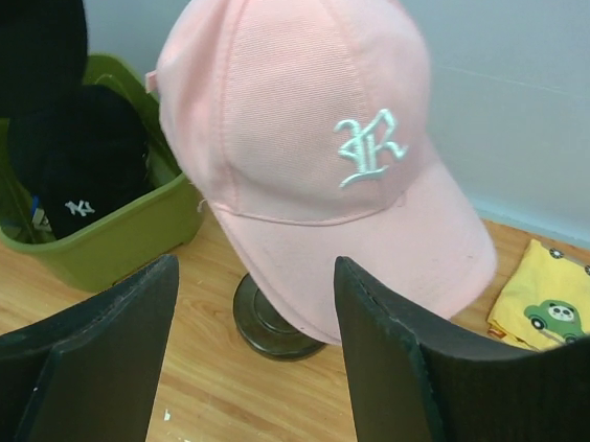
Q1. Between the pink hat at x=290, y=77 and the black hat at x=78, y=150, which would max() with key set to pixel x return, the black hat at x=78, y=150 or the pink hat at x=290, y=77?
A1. the pink hat

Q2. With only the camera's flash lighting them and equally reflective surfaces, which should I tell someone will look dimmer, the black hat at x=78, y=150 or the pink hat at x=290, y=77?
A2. the black hat

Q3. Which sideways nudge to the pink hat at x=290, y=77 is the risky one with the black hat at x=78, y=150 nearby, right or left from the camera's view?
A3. left

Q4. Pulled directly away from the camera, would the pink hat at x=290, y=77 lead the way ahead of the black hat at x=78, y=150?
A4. no

